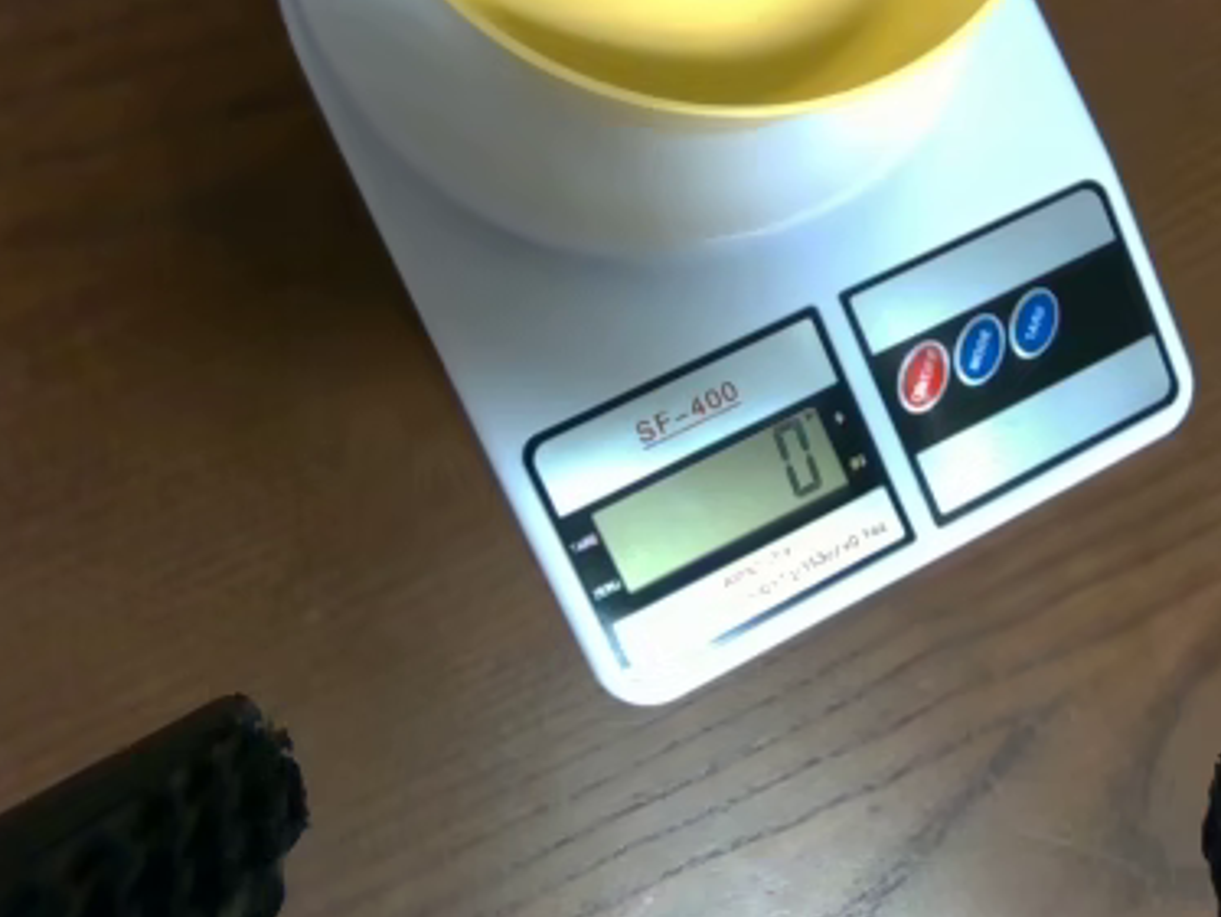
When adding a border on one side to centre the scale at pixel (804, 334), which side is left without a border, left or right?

Left

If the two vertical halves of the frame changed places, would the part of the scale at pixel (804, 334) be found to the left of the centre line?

Yes

